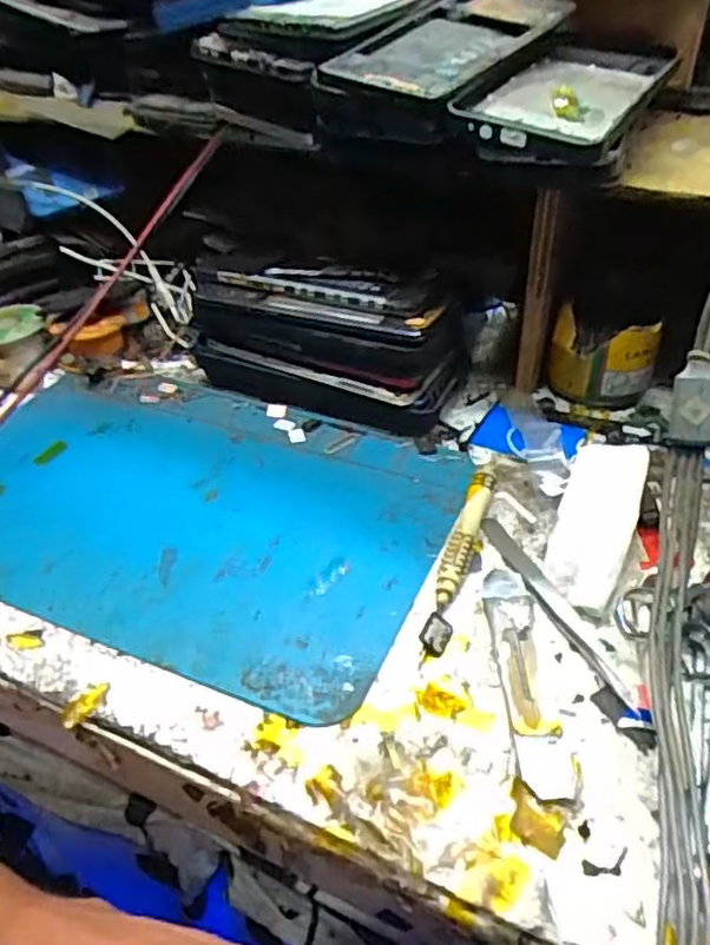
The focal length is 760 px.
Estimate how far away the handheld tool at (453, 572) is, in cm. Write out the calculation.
Edges: (484, 465), (427, 657)
True size across the view ≈ 10.0 cm
Size in the image = sqrt((484 - 427)^2 + (657 - 465)^2) = 200 px
Depth = focal length * true size / size in the image = 760 * 10.0 / 200 = 38.0 cm
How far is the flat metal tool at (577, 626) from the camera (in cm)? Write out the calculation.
Edges: (492, 517), (643, 730)
True size across the view ≈ 12.3 cm
Size in the image = sqrt((643 - 492)^2 + (730 - 517)^2) = 261 px
Depth = focal length * true size / size in the image = 760 * 12.3 / 261 = 35.8 cm
